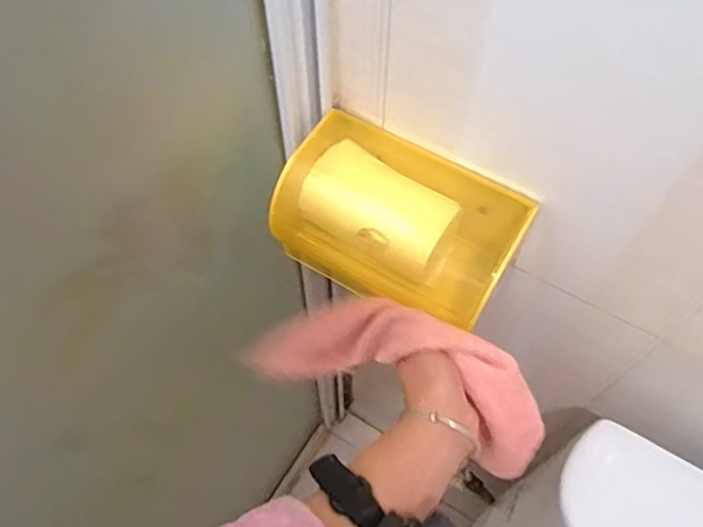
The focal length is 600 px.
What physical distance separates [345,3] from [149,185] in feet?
0.639

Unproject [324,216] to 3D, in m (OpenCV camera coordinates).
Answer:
(-0.026, -0.045, 0.579)

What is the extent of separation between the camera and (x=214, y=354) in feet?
1.823

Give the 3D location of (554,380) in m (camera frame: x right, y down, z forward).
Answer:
(0.236, 0.136, 0.704)

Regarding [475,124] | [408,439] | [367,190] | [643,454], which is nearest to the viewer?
[408,439]

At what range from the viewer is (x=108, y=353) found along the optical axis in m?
0.472

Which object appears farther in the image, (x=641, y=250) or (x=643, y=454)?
(x=643, y=454)

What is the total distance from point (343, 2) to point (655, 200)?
0.268 metres

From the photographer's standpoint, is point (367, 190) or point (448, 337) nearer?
point (448, 337)

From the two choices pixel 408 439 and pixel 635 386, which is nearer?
pixel 408 439

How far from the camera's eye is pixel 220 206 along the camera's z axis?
493 millimetres

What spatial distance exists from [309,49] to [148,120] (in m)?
0.135

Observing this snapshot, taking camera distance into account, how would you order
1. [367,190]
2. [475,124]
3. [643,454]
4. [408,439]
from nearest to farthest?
[408,439]
[475,124]
[367,190]
[643,454]

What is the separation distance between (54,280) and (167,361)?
145 millimetres

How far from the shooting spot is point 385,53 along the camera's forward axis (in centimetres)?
46.5

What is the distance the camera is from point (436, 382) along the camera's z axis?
44.5 centimetres

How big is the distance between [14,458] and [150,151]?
0.244 m

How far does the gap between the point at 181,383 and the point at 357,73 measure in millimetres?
310

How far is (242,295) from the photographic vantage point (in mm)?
554

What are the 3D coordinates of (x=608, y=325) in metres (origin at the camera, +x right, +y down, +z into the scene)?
(0.262, 0.063, 0.617)

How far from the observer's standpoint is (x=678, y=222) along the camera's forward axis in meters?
0.435

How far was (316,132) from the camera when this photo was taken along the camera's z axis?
0.515m

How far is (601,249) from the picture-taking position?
1.621ft
